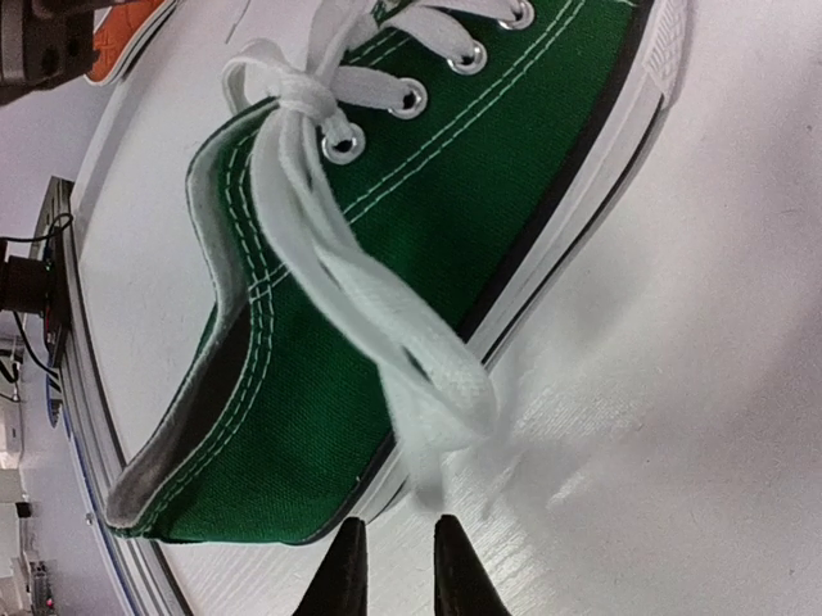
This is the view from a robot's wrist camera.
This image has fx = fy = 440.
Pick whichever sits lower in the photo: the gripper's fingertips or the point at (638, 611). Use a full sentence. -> The point at (638, 611) is lower in the photo.
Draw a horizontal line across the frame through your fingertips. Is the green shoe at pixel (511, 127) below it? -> No.
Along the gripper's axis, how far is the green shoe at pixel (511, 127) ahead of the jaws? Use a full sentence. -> The approach-axis offset between the TCP and the green shoe at pixel (511, 127) is 37 mm.
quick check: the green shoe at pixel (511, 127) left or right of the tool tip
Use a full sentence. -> To grasp the green shoe at pixel (511, 127), the jaws have to slide right.
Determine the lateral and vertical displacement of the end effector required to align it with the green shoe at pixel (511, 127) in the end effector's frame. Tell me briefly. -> Move 22 mm right and 83 mm up.
